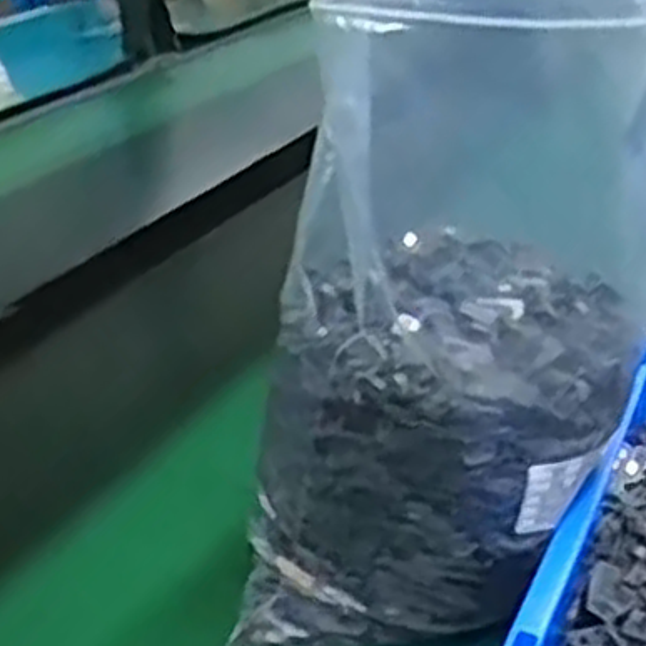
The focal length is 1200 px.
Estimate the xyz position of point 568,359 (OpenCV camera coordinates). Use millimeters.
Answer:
(102, 15, 492)

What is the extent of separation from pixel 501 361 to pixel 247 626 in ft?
0.549

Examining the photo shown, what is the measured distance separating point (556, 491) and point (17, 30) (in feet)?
6.027

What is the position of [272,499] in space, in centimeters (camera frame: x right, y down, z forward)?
(-2.3, 8.0, 53.7)

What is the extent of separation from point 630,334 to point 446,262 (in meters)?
0.094

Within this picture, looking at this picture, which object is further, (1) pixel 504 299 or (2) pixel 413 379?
(1) pixel 504 299

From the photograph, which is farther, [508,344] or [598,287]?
[598,287]

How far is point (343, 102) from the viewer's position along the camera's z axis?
446 millimetres

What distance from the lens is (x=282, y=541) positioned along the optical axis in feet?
1.754

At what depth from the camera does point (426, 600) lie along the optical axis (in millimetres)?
508

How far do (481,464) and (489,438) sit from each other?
12mm

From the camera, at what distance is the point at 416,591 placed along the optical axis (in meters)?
0.507

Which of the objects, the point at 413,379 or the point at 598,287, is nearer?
the point at 413,379

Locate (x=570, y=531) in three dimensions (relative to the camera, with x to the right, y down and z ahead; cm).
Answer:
(10.3, 8.7, 48.9)

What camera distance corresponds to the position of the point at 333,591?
20.52 inches

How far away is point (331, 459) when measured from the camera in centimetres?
48.8

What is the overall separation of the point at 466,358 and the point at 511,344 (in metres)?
0.025

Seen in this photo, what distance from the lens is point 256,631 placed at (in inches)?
20.90

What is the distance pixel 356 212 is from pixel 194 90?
108.6 cm

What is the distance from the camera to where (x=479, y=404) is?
45.7 cm

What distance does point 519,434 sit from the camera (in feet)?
1.530
